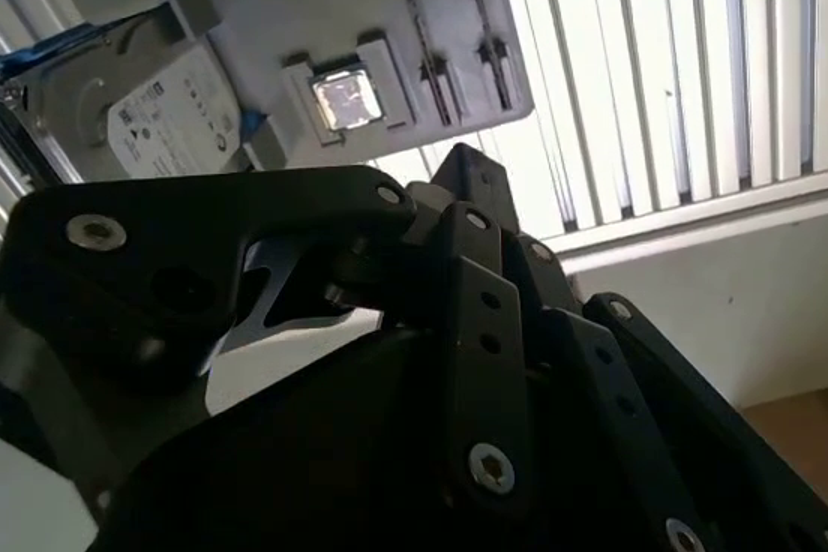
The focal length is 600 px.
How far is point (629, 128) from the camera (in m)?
0.377
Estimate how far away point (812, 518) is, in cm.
7.9
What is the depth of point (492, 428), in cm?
6.8
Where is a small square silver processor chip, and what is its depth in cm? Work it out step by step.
Location: (348, 102)
Endpoints: (336, 72), (357, 127)
Size in pixels = √((357 − 336)² + (127 − 72)²) = 59 px
Real size ≈ 3.4 cm
Depth = focal length × real size / size in pixels = 600 × 3.4 / 59 = 34.6 cm
